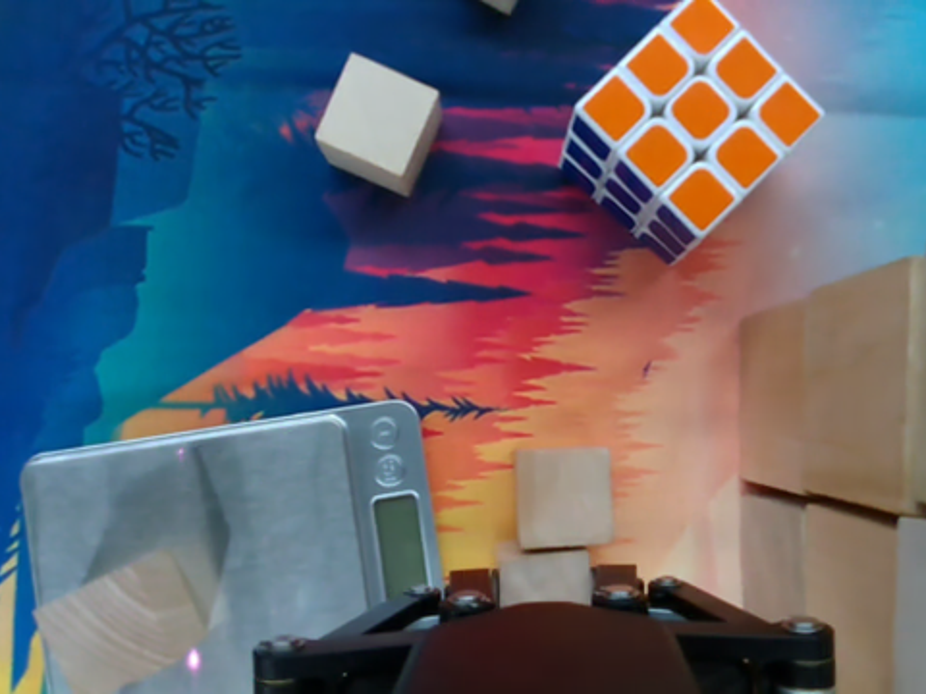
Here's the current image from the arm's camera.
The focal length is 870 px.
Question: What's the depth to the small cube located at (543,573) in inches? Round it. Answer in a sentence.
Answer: It's 11 in away.

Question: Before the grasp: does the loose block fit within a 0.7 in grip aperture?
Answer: no

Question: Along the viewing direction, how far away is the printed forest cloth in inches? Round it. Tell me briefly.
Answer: Maybe 12 in.

